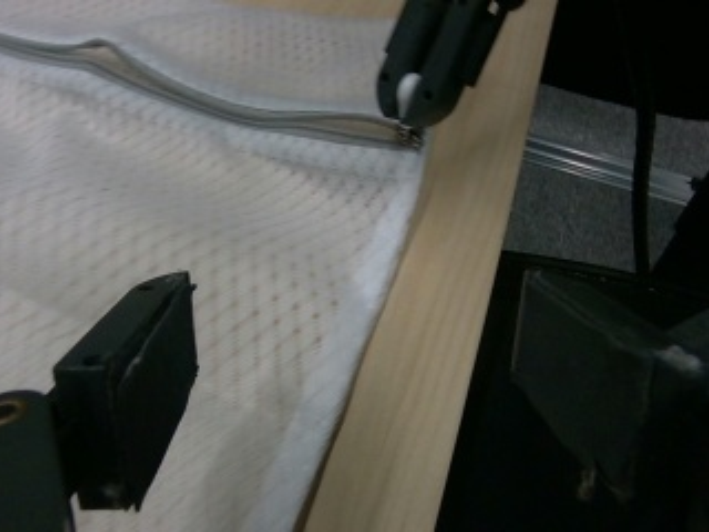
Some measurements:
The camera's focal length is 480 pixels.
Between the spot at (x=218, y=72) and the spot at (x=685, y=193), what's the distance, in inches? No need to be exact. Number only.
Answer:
37
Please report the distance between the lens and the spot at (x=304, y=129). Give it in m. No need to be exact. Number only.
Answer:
0.20
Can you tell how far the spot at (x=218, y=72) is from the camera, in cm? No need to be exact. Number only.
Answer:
21
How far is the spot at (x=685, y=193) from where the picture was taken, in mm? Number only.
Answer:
904
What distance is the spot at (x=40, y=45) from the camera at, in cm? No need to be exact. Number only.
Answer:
21
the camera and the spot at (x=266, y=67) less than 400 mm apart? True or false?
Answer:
true
